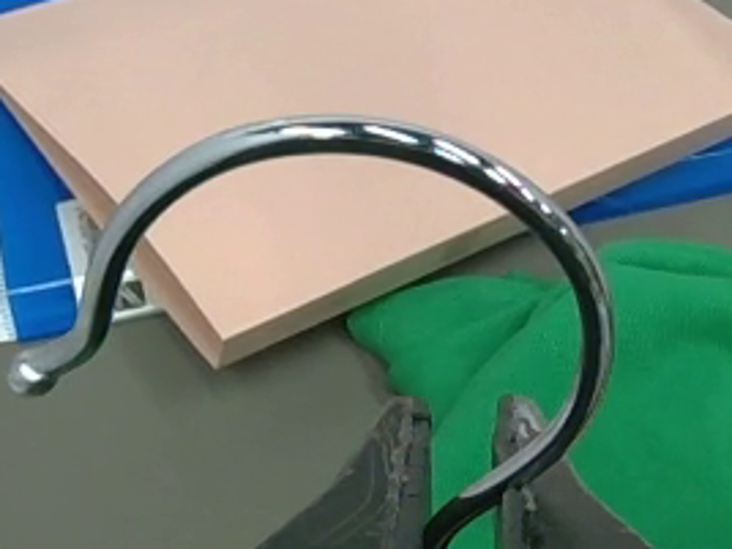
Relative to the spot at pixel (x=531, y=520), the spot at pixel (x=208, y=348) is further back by 255 millimeters.
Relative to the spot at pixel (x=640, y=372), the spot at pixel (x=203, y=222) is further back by 50 millimeters.
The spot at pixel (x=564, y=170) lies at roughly 417 millimeters from the camera.
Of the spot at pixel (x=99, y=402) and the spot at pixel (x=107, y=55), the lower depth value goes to the spot at pixel (x=99, y=402).
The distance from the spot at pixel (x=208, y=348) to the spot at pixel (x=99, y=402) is 50 millimeters.
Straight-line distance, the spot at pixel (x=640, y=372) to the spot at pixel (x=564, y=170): 115 millimeters.
